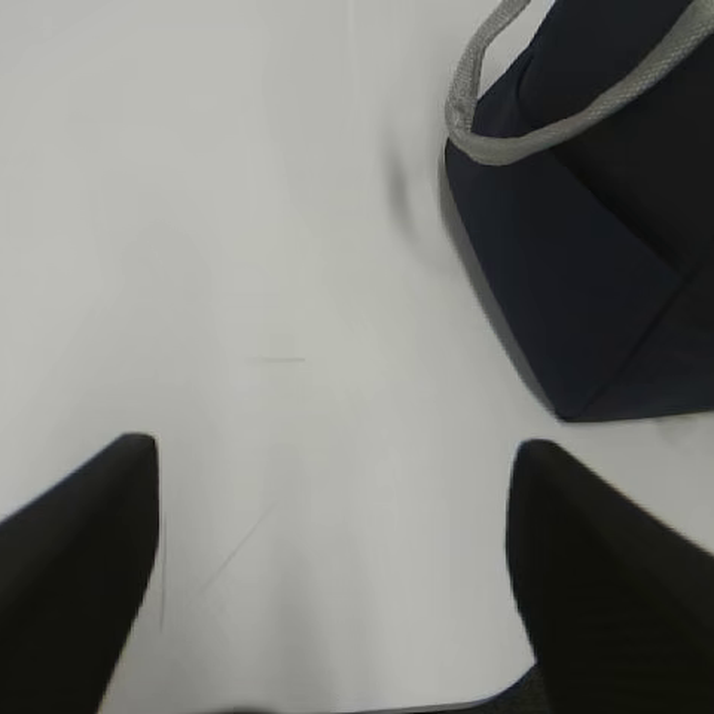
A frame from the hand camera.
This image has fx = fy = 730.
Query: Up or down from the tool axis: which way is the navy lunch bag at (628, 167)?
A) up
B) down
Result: A)
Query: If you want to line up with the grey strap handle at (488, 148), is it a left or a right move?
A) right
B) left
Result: A)
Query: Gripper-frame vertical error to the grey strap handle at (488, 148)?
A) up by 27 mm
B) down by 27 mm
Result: A)
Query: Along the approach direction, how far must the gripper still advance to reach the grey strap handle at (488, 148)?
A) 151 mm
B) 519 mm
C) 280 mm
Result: C)
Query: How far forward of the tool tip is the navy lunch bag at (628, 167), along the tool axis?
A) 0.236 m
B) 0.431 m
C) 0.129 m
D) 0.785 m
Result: A)
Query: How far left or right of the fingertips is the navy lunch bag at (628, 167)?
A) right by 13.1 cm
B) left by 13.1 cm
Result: A)
